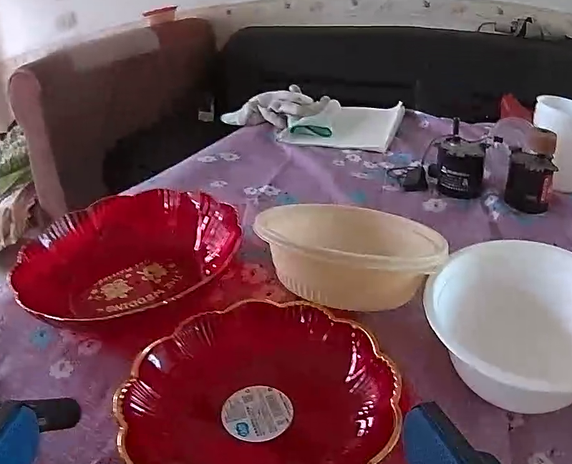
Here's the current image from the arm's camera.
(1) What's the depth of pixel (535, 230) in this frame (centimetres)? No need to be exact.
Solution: ~41 centimetres.
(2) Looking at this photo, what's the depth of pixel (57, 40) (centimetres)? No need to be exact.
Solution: ~229 centimetres.
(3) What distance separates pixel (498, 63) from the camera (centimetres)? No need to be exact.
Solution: ~133 centimetres.
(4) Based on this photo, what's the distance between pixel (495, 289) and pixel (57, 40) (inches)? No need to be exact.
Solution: ~111 inches.
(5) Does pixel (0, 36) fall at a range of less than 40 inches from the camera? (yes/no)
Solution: No.
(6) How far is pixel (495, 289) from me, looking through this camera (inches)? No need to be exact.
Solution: ~12 inches.
